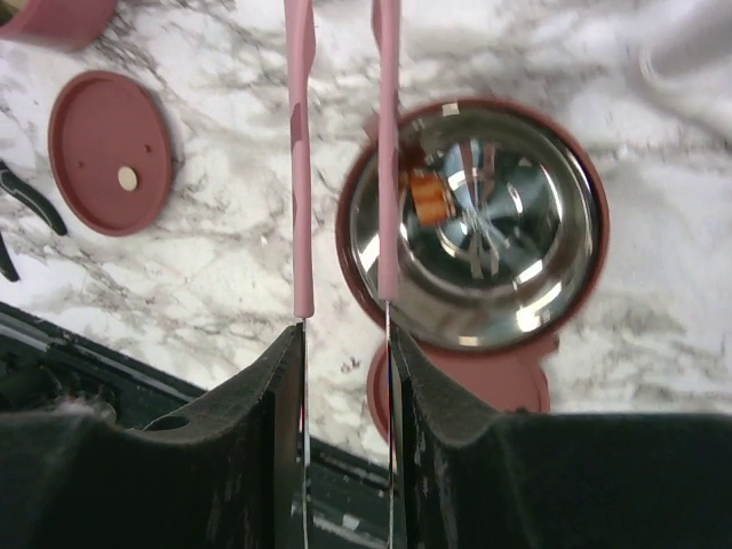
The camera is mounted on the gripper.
- the spot at (533, 284) observed depth: 30.8 cm
- foreground pick, the spot at (259, 254) vs the spot at (429, 144): The spot at (429, 144)
- the spot at (506, 18) distance from lens: 28.7 cm
- more remote of the spot at (430, 371) and the spot at (92, 326): The spot at (92, 326)
